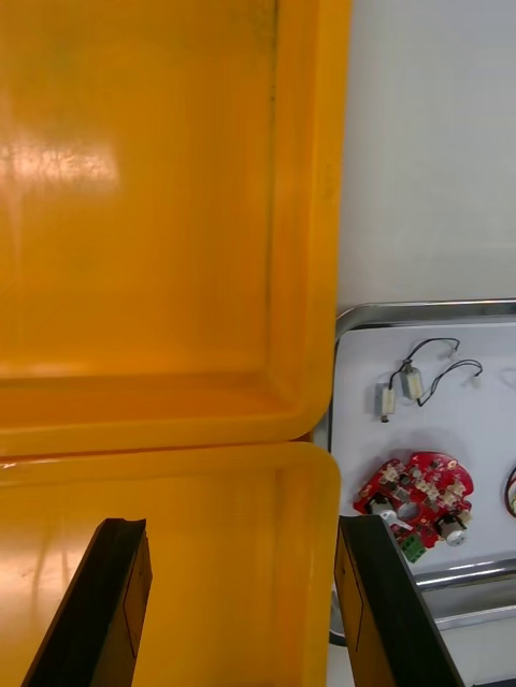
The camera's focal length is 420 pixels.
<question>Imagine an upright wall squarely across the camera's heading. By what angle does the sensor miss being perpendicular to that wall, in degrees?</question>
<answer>17</answer>
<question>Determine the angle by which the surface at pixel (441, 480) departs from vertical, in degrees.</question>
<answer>83</answer>
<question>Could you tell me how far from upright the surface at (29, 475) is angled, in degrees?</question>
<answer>88</answer>
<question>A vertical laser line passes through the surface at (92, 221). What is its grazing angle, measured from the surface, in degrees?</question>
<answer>89</answer>
